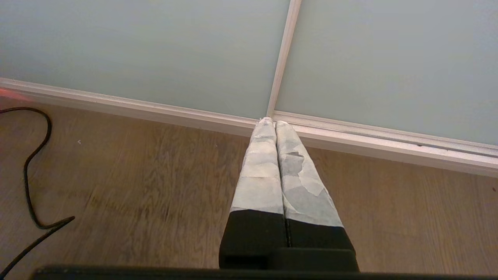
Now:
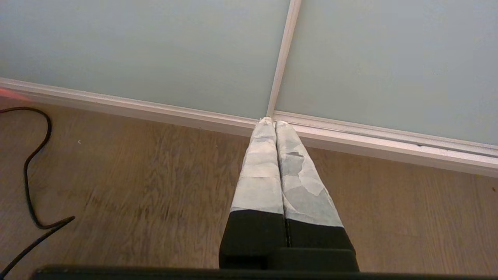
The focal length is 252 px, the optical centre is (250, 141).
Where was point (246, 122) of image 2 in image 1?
[246, 122]
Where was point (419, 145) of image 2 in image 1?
[420, 145]
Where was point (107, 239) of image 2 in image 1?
[107, 239]
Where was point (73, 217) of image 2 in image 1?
[73, 217]
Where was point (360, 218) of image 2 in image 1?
[360, 218]
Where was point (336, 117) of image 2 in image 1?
[336, 117]
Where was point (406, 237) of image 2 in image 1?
[406, 237]
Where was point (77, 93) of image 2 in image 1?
[77, 93]
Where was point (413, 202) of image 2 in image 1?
[413, 202]
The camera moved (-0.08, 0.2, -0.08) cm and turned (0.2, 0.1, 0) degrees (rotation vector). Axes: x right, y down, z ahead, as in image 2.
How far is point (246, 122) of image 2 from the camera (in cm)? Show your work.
Same point in image 1: (246, 122)
Lens distortion: small
Corrected for the turn = (246, 122) rotated by (-0.2, -0.1, 0) degrees = (246, 123)
Disparity in y = 123 - 122 = 1 px, too small to triangulate
Depth by eye ~ 72.2 cm
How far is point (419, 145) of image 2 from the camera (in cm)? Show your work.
Same point in image 1: (420, 145)
Lens distortion: small
Corrected for the turn = (420, 145) rotated by (-0.2, -0.1, 0) degrees = (419, 146)
Disparity in y = 146 - 145 = 1 px, too small to triangulate
Depth by eye ~ 76.4 cm
